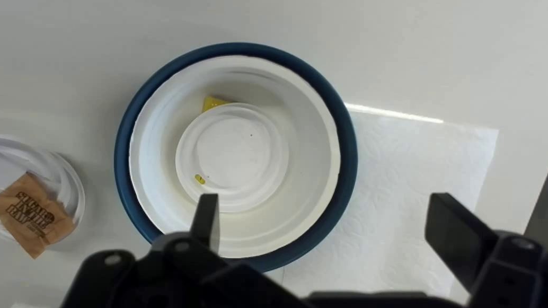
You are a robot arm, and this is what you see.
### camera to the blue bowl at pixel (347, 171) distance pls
30 centimetres

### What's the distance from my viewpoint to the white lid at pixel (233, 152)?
34 centimetres

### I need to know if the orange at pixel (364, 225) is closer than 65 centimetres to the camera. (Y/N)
can't see any orange

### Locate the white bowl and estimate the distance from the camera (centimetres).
(310, 177), 32 centimetres

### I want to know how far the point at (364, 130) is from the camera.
36 centimetres

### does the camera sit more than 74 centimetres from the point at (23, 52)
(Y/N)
N

